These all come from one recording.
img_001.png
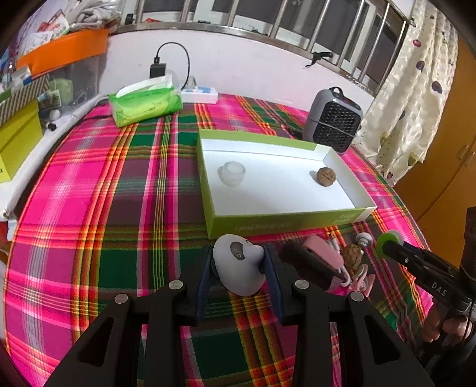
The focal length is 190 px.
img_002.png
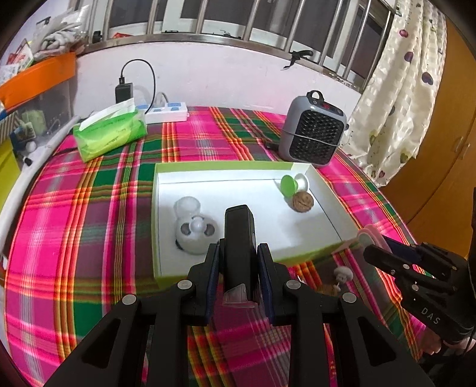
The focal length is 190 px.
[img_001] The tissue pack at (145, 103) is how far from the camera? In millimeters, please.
284
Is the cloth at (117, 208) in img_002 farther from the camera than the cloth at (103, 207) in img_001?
Yep.
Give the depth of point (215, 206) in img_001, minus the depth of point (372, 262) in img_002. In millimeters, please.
63
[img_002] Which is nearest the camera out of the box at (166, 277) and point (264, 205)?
box at (166, 277)
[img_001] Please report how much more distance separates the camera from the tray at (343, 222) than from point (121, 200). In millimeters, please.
44
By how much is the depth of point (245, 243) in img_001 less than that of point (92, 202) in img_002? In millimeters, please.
76
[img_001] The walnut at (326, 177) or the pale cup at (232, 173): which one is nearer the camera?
pale cup
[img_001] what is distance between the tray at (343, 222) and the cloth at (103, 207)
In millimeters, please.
289
